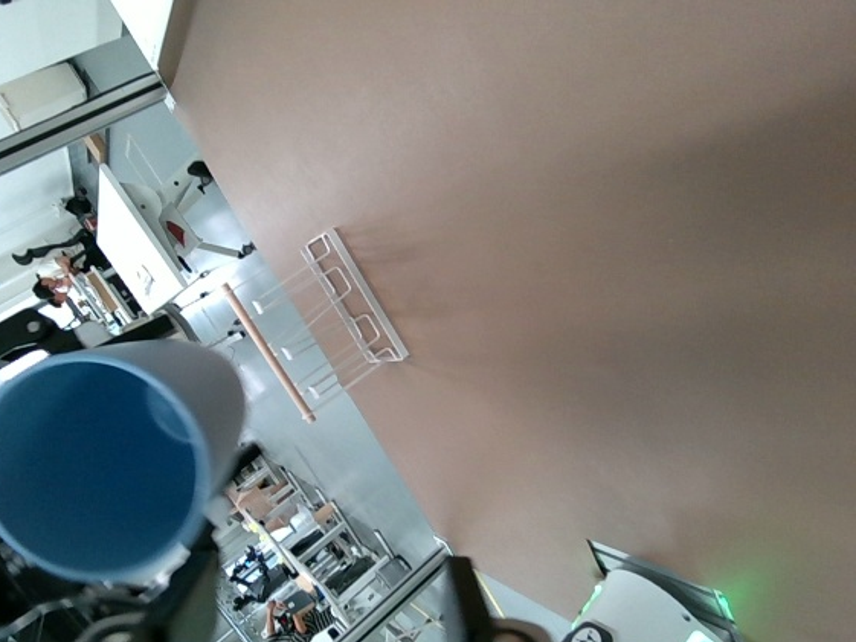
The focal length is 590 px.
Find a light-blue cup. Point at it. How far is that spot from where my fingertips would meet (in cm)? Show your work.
Where the fingertips would meet: pixel (332, 583), depth ≈ 16.4 cm
Light-blue cup: pixel (104, 449), depth ≈ 21.2 cm
Ahead = object depth - fingertip depth = 21.2 - 16.4 = 4.8 cm
Right of the fingertips ≈ -8.6 cm
Down from the fingertips ≈ -3.1 cm
Total distance = √(ahead² + right² + down²) = √(4.8² + (-8.6)² + (-3.1)²) = 10.3 cm
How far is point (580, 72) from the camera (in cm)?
43.1
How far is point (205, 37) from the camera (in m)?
0.87
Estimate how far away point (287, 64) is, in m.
0.74
